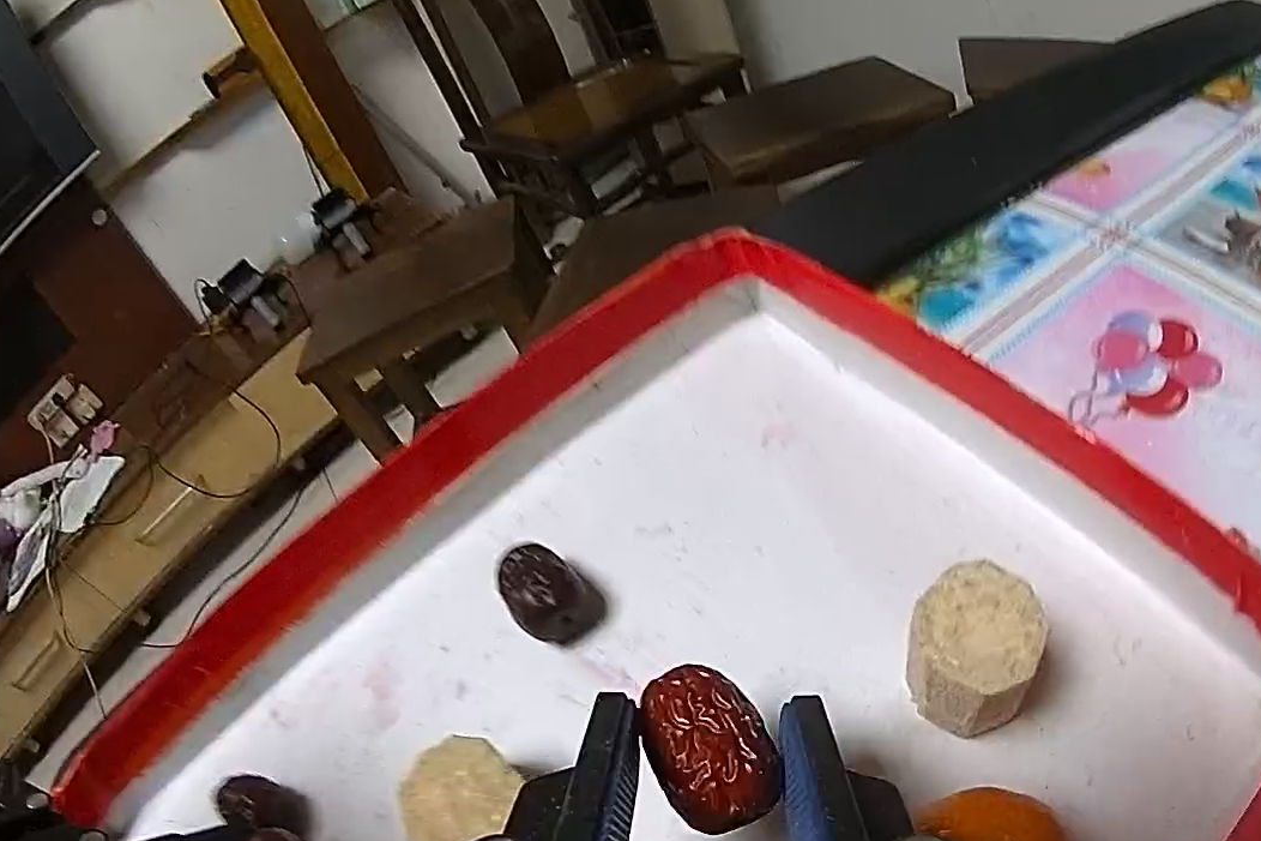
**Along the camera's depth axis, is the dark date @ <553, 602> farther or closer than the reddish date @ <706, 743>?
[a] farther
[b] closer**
a

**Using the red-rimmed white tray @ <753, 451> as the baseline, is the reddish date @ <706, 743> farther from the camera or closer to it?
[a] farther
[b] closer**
b

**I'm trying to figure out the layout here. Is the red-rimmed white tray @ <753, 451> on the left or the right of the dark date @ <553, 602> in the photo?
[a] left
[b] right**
b

